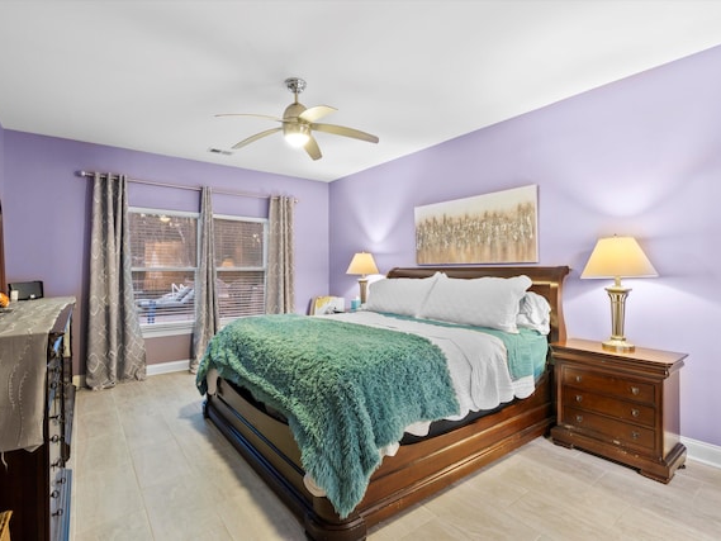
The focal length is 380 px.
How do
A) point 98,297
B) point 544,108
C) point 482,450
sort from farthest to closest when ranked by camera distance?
point 98,297 > point 544,108 > point 482,450

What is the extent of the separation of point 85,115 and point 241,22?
2172mm

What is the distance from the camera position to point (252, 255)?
5.34 meters

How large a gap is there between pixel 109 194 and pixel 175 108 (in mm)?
1537

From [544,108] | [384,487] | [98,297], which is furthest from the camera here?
[98,297]

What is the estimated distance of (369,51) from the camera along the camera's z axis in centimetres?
239

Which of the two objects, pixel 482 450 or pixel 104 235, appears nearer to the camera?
pixel 482 450

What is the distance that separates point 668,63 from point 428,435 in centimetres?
288

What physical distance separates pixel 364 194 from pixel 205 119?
2.33 meters

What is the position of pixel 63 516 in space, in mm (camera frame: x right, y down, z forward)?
(-1460, 1211, 1884)

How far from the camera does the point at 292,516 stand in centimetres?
196

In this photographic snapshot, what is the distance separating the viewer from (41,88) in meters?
2.85

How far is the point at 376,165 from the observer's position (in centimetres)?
503

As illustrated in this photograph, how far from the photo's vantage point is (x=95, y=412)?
3338 millimetres

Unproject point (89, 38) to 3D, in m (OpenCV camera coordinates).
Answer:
(-1.60, -1.36, 2.25)

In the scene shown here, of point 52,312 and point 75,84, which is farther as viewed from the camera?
point 75,84

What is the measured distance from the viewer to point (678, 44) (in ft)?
7.79

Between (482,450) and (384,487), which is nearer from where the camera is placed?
(384,487)

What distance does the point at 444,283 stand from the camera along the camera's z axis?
11.5 ft

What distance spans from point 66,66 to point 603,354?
13.2 ft

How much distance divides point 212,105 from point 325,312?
2.68m

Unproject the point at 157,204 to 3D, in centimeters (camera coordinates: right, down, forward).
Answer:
(-241, -78, 455)

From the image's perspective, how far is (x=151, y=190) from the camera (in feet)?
14.8
